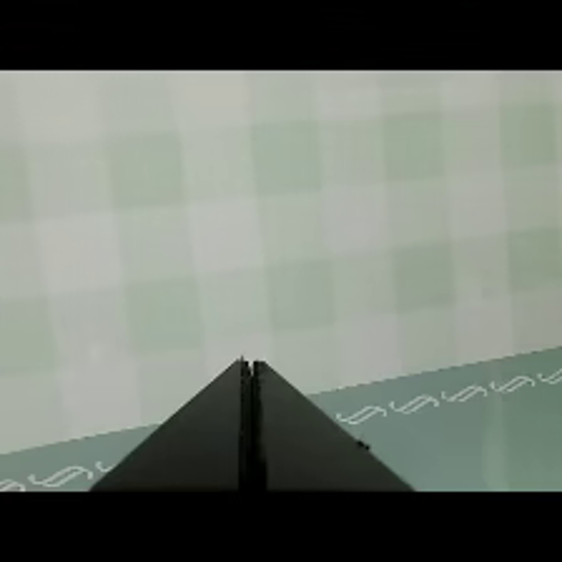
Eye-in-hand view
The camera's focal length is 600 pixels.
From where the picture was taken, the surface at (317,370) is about 35 cm away.
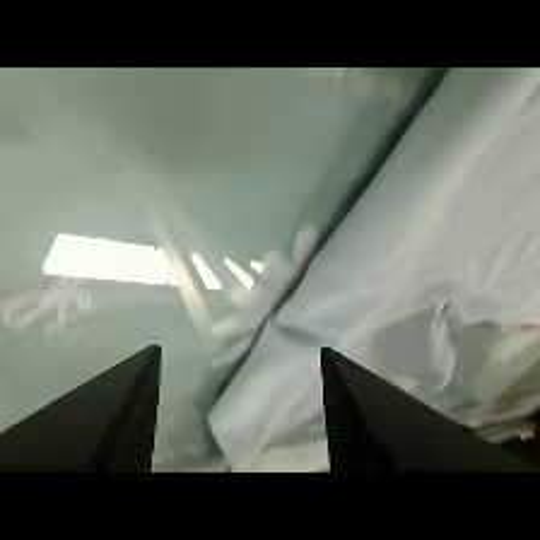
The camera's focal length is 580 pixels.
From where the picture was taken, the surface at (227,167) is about 21 cm away.
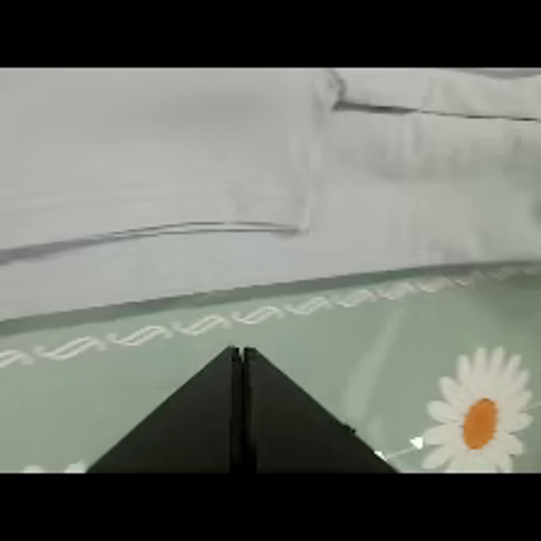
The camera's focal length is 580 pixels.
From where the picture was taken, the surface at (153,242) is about 29 cm away.
